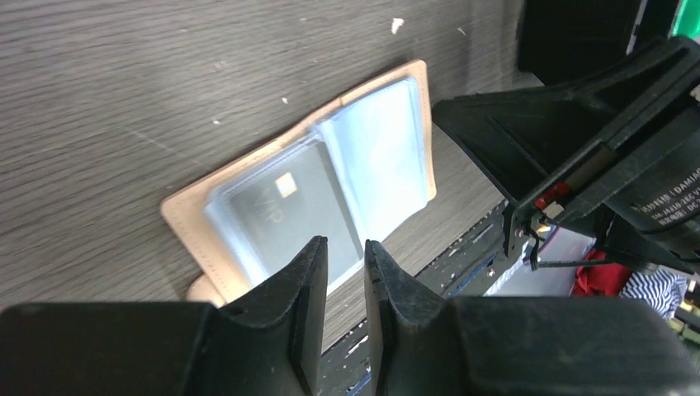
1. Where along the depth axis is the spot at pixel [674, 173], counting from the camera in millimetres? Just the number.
164
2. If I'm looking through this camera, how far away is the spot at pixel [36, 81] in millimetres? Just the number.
109
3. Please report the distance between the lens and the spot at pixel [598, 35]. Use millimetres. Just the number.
245
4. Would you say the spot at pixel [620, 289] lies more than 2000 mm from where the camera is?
no
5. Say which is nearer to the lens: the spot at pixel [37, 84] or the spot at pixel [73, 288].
spot at pixel [37, 84]
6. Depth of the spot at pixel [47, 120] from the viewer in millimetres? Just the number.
113
